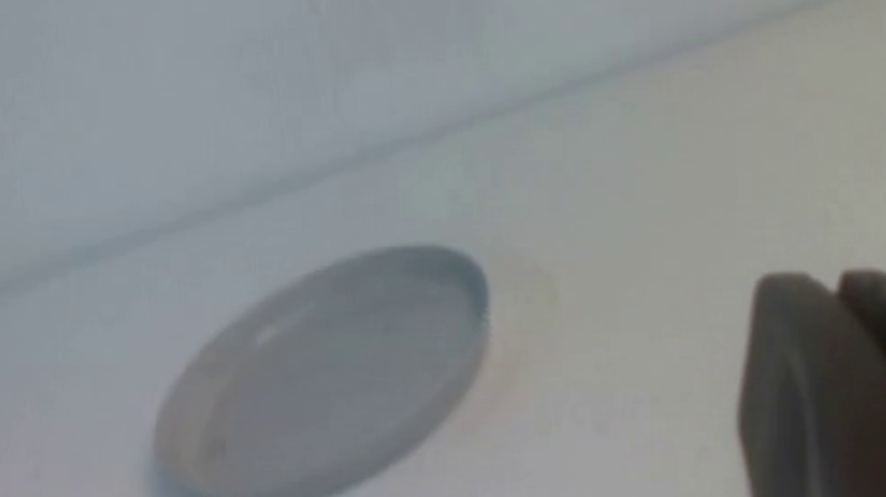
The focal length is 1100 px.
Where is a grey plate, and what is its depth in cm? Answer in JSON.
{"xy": [324, 376], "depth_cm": 49.2}
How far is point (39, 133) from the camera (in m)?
0.699
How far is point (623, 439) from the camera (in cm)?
38.3
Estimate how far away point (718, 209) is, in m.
0.494
